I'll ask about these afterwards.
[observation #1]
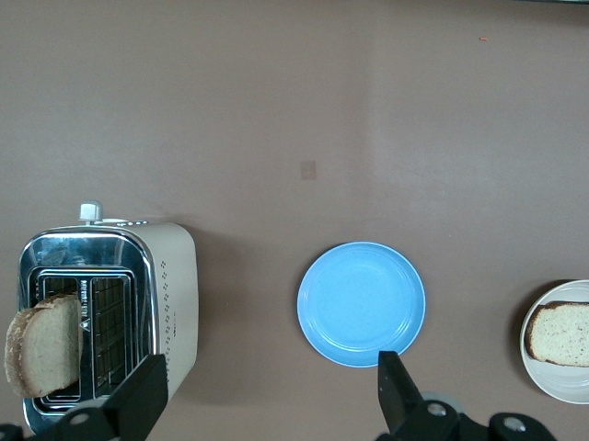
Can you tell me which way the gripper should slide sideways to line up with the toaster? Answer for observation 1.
left

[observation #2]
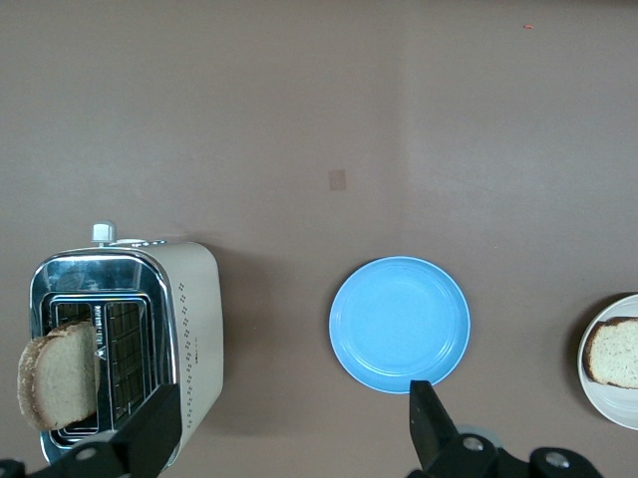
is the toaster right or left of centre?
left

